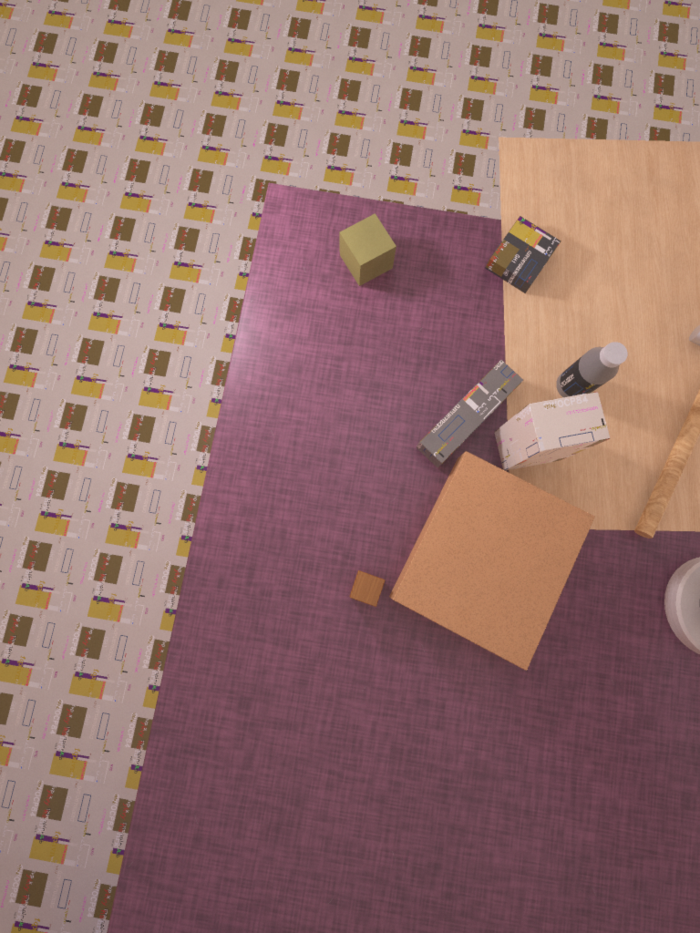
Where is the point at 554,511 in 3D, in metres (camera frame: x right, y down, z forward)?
(0.280, 0.062, 0.734)

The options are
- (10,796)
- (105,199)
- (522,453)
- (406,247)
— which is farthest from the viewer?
(105,199)

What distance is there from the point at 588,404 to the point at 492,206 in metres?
1.280

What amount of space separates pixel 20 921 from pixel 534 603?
158.4 centimetres

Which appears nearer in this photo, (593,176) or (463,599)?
(463,599)

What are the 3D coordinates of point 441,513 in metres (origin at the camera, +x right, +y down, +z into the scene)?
(0.125, 0.064, 0.732)

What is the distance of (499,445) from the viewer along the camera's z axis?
0.800m

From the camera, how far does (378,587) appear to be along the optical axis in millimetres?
736

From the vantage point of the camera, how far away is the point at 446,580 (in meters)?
0.718

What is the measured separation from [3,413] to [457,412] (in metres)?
1.414

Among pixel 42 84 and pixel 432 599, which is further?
pixel 42 84

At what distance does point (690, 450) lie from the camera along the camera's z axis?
2.574ft

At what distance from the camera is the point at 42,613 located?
4.849 feet

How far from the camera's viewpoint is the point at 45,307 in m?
1.622

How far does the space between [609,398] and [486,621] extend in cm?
39.3

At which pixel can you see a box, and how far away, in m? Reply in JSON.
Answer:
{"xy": [522, 254], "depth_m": 0.826}

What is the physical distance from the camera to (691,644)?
2.426ft

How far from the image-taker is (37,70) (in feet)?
5.757
